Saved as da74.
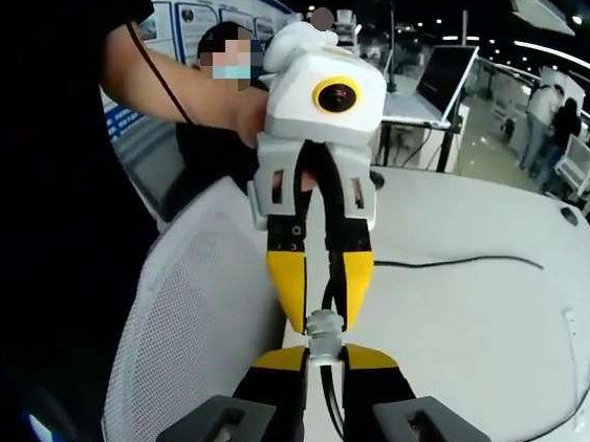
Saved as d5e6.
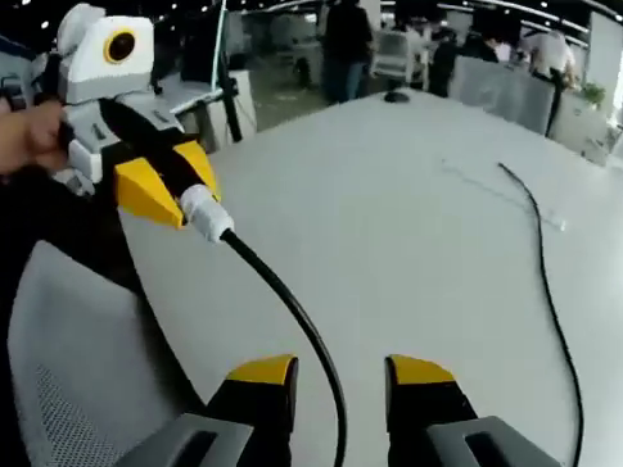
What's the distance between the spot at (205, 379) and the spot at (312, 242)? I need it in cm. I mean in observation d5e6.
approx 23.2 centimetres
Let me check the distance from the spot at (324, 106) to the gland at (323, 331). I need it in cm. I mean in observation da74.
I'd say 12.9 centimetres.
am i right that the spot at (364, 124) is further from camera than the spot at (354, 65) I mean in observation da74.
Yes.
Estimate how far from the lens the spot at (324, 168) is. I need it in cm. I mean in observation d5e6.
That's 53.6 centimetres.
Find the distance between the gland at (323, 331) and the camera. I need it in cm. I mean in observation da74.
About 10.9 centimetres.
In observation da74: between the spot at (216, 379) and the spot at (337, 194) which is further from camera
The more distant is the spot at (216, 379).
